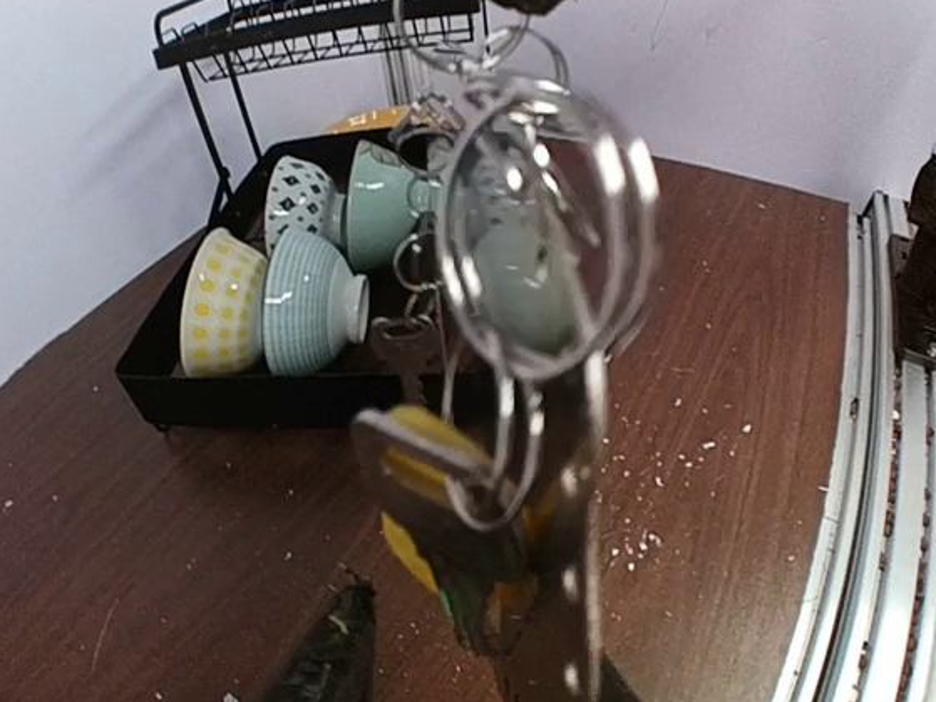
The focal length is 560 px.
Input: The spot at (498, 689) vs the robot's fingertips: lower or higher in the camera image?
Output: Lower.
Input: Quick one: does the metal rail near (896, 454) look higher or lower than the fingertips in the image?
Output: Higher.
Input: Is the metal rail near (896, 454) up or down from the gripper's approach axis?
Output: Down.
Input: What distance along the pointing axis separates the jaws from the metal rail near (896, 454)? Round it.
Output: 18cm.
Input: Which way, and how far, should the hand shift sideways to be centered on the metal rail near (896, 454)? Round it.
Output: 32cm right.
